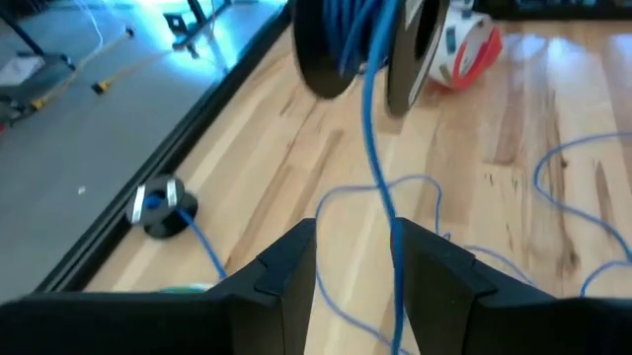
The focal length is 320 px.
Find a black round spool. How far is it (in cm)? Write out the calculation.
Pixel: (163, 223)
Edge pixels: (146, 232), (180, 180)
Apparent size = sqrt((180 - 146)^2 + (232 - 180)^2) = 62 px
Real size ≈ 7.2 cm
Distance from the camera = focal length * real size / apparent size = 320 * 7.2 / 62 = 37.2 cm
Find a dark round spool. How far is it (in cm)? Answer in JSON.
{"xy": [413, 47], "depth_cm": 10.7}
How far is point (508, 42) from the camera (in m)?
0.46
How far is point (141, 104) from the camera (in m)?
2.15
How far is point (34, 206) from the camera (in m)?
1.70
